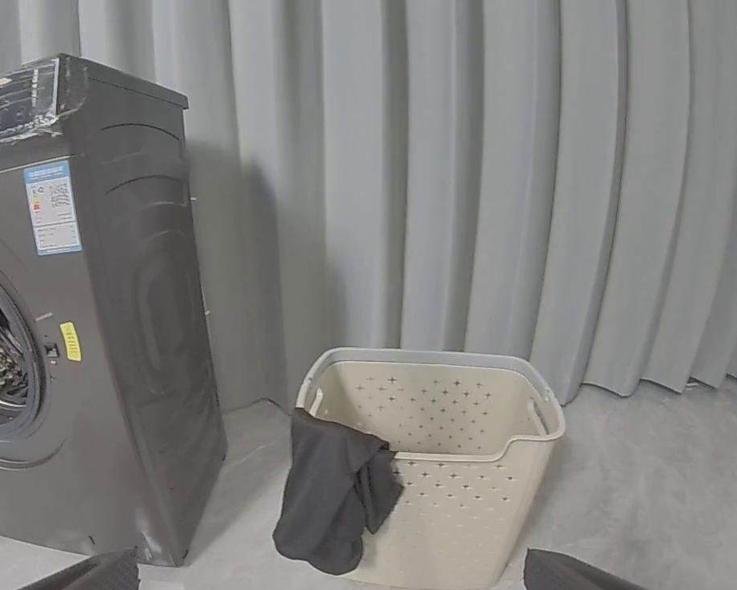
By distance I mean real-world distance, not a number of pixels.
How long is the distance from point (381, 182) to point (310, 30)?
408mm

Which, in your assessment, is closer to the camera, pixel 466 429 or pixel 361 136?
pixel 466 429

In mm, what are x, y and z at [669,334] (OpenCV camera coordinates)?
(983, 103, 1205)

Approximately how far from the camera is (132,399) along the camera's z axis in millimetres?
521

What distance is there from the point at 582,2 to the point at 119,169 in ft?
3.622

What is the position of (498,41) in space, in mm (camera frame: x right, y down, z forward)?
(323, -616, 926)

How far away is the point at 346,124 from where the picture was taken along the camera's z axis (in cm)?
96.8

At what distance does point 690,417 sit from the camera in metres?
1.132

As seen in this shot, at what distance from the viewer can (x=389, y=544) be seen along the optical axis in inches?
23.02

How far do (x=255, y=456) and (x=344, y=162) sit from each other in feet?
2.506

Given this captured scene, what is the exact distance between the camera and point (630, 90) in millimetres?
959

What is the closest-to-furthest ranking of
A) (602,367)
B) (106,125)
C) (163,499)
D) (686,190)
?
(106,125) < (163,499) < (686,190) < (602,367)

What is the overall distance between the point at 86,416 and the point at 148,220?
316mm

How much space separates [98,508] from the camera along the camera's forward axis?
0.557m

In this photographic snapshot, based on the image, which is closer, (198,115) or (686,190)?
(198,115)

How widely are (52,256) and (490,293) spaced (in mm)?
987

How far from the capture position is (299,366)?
1.112 metres

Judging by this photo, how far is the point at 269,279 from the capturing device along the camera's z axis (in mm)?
1041

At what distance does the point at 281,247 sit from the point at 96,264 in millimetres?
553

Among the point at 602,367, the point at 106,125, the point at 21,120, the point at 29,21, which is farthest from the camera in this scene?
the point at 602,367

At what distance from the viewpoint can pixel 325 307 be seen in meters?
1.130

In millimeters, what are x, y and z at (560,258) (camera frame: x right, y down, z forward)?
(524, -107, 1102)

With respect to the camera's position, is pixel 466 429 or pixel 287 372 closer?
pixel 466 429
